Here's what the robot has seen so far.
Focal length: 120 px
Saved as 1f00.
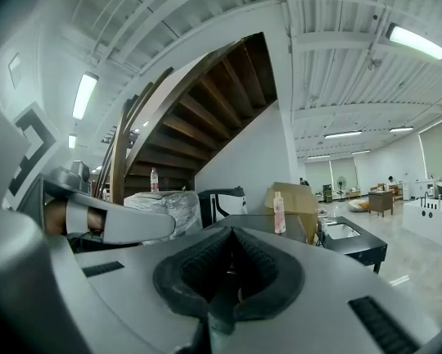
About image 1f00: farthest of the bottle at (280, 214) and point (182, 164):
point (182, 164)
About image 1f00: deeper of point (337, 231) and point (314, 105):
point (314, 105)
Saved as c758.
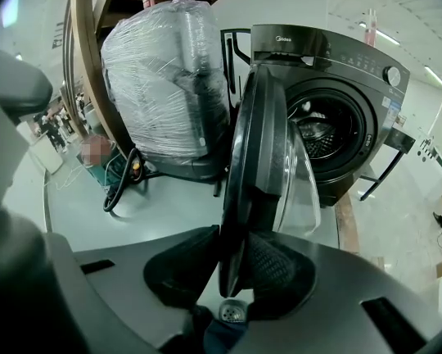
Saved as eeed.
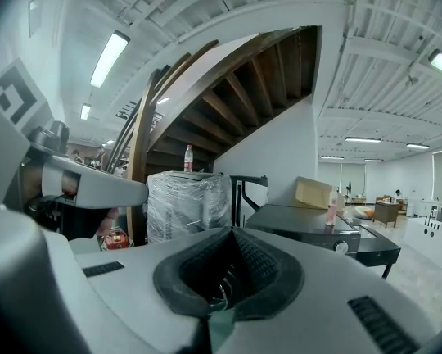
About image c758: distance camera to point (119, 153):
0.90 metres
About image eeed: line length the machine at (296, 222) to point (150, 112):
1.76 metres
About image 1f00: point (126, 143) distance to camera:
1.42 metres
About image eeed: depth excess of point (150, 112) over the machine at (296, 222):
0.66 metres
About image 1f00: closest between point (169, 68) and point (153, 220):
point (153, 220)
